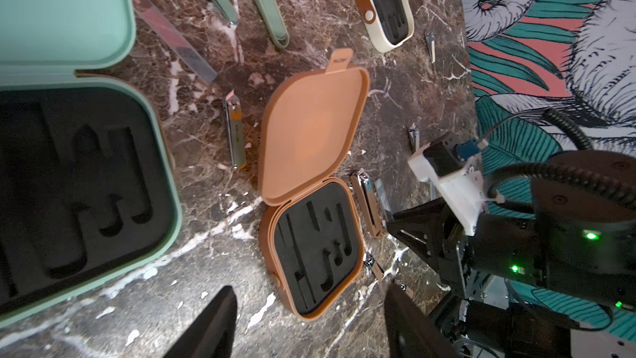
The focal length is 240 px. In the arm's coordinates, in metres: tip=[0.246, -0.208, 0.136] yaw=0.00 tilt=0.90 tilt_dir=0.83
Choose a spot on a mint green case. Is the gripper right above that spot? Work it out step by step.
Mint green case: pixel (53, 5)
Spot straight below the gripper: (208, 249)
Gap right in the image ~ -0.094 m
Gap up in the image ~ 0.124 m
Image right, in the arm's axes = (cos(yaw), sin(yaw)) = (cos(0.00), sin(0.00)) = (1.000, 0.000)
Image up, in the arm's axes = (-sin(yaw), cos(yaw)) = (0.000, 1.000)
Move = gap right * image right + gap up * image up = -0.094 * (1.000, 0.000) + 0.124 * (0.000, 1.000) = (-0.094, 0.124) m
New position = tip + move = (0.246, -0.208) + (-0.094, 0.124) = (0.152, -0.084) m
Distance to move = sqrt((-0.094)**2 + 0.124**2) = 0.156 m
Lined up (within 0.02 m)? 0.156 >= 0.02, so no
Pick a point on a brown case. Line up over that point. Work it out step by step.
Brown case: pixel (313, 110)
Spot straight below the gripper: (208, 249)
Gap right in the image ~ 0.045 m
Gap up in the image ~ 0.095 m
Image right, in the arm's axes = (cos(yaw), sin(yaw)) = (cos(0.00), sin(0.00)) = (1.000, 0.000)
Image up, in the arm's axes = (-sin(yaw), cos(yaw)) = (0.000, 1.000)
Move = gap right * image right + gap up * image up = 0.045 * (1.000, 0.000) + 0.095 * (0.000, 1.000) = (0.045, 0.095) m
New position = tip + move = (0.246, -0.208) + (0.045, 0.095) = (0.291, -0.113) m
Distance to move = sqrt(0.045**2 + 0.095**2) = 0.105 m
Lined up before the move (within 0.02 m)? 0.105 >= 0.02, so no
